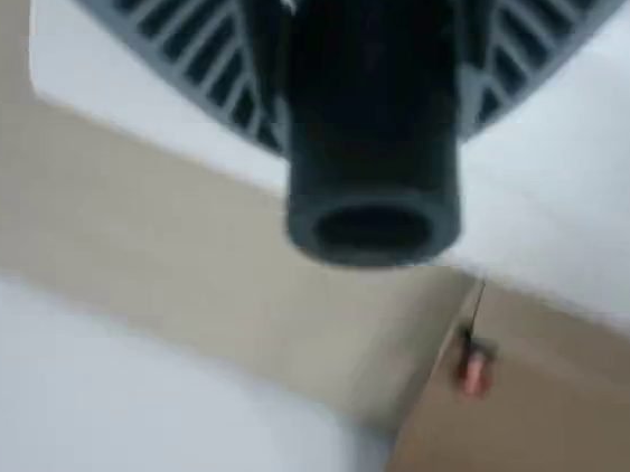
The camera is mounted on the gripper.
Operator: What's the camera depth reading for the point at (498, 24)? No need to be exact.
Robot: 3 in
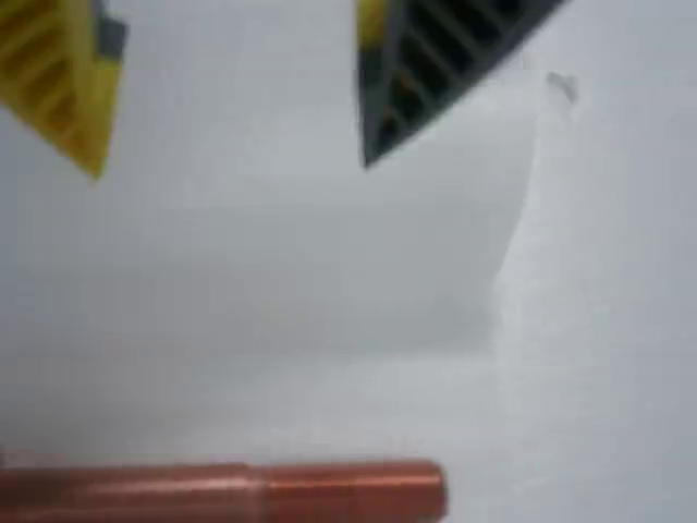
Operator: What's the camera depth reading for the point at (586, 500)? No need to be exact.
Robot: 8 in
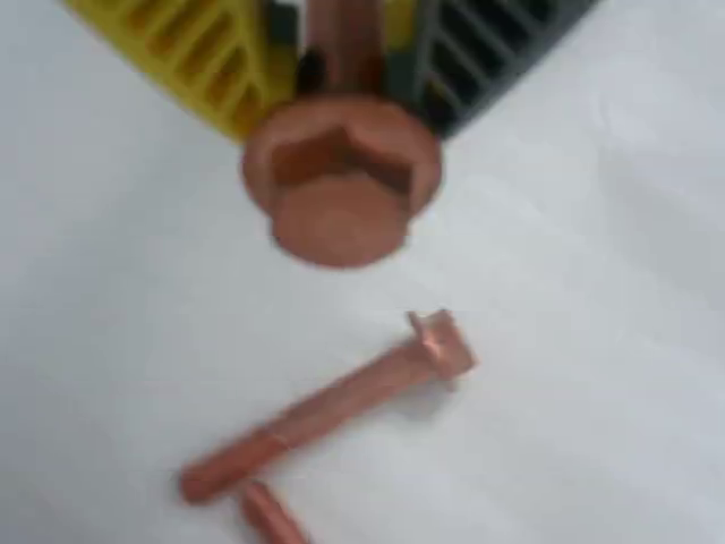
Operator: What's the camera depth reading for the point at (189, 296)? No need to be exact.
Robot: 10 in
